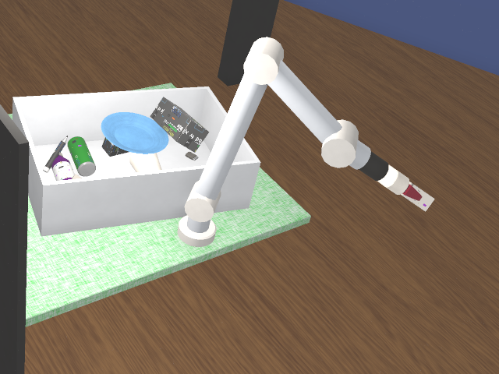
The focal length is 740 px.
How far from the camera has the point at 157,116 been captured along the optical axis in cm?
215.9

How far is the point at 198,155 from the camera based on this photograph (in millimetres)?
2313

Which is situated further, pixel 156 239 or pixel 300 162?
pixel 300 162

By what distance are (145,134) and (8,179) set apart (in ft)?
2.335

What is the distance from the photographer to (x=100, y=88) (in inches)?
162.67

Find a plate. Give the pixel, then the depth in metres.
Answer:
[134, 132], 2.120 metres

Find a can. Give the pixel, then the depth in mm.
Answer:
[81, 156], 2108 mm

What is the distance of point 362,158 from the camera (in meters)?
1.701

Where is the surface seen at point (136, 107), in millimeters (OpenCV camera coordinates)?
(-345, -244, 2249)

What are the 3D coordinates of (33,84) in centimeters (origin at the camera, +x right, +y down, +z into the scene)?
(-118.1, -56.2, 403.0)

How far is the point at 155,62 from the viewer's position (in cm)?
448.1

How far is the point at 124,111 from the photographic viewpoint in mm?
2241

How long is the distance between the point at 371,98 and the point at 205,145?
2518 millimetres

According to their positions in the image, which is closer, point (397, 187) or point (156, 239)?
point (397, 187)

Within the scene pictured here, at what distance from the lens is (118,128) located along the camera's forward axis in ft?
6.927

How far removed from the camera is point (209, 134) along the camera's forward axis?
233.4 cm

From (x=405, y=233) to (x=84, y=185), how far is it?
2167 millimetres

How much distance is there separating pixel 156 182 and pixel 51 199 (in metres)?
0.275

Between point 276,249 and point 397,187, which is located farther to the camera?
point 276,249
